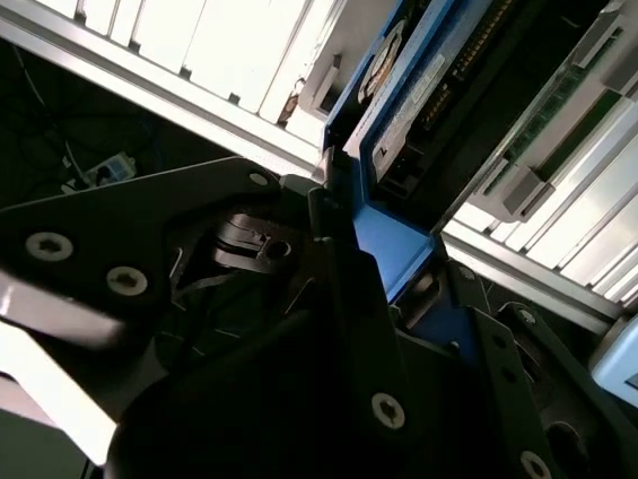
The disk at [457, 59] lies at roughly 11.6cm from the camera.
Looking at the spot at [73, 287] and the spot at [452, 62], the one further back is the spot at [452, 62].
The spot at [544, 473] sits 7.1cm from the camera.
For the spot at [595, 123] versus the spot at [509, 254], closer to the camera is the spot at [595, 123].
The actual distance between the spot at [544, 473] and the disk at [457, 59] is close to 9.6cm.
The distance from the spot at [509, 254] to the spot at [595, 123] is 13.3cm.
